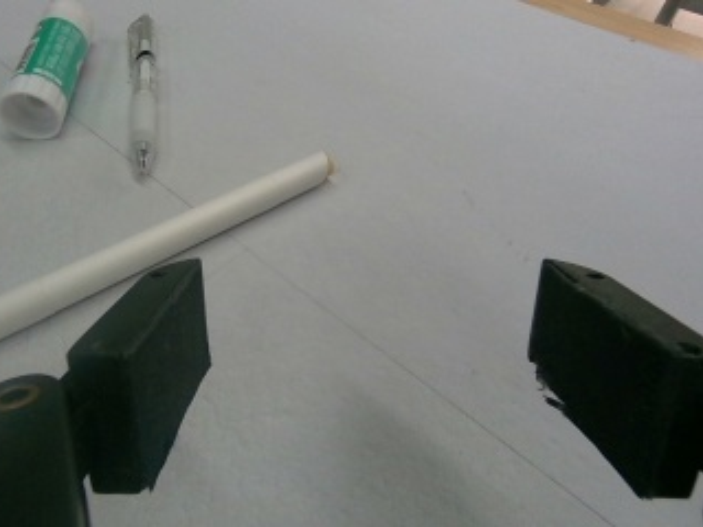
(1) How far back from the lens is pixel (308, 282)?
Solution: Close to 174 mm.
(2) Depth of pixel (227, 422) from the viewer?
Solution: Depth: 139 mm.
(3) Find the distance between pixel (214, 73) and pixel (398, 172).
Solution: Straight line: 124 mm.
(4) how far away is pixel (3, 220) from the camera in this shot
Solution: The camera is 181 mm from pixel (3, 220).
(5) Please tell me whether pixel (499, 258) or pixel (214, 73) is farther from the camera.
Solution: Pixel (214, 73), it's more distant.
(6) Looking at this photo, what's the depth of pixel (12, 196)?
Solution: I'd say 190 mm.
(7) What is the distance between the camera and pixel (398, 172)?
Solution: Roughly 218 mm from the viewpoint.
